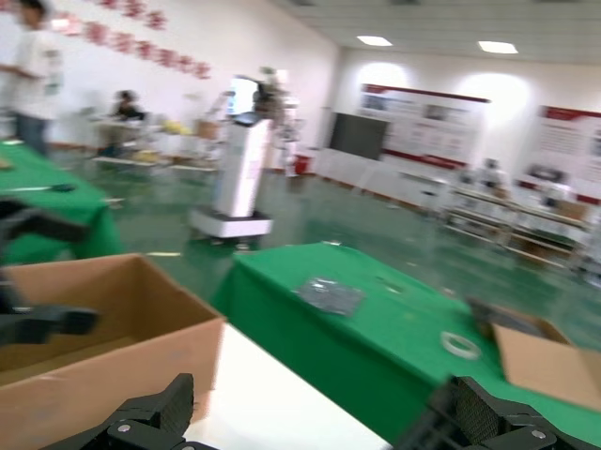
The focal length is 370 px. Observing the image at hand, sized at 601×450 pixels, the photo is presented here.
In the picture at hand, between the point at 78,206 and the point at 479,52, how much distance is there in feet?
23.023

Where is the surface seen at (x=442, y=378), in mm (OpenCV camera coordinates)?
(309, 333, 806)

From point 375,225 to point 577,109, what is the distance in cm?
380.2

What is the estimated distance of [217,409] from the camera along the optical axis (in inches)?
21.67

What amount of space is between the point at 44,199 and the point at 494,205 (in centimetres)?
614.2

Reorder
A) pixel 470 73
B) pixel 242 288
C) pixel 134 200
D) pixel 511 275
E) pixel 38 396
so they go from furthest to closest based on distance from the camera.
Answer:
pixel 470 73 > pixel 511 275 > pixel 134 200 > pixel 242 288 > pixel 38 396

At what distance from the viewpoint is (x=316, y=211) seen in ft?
18.275

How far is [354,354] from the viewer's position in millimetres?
922

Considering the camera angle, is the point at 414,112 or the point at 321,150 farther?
the point at 321,150

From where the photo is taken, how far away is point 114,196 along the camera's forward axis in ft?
13.278

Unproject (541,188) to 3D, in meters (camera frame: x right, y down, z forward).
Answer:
(3.990, -0.645, 6.089)

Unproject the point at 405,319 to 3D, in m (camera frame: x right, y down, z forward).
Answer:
(0.297, 0.266, 1.061)

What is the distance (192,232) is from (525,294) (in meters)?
3.616

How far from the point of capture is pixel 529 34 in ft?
17.329

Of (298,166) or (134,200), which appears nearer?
(134,200)

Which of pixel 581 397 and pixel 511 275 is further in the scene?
pixel 511 275

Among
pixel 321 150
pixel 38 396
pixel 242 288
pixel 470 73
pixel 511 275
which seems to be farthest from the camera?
pixel 321 150

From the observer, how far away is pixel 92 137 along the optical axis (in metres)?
5.099

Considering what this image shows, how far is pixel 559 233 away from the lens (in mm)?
5361

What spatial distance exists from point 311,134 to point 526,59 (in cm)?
399.1

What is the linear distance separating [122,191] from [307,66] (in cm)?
456.9

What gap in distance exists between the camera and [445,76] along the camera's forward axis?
685.2cm

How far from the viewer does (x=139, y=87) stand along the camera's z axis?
17.543ft
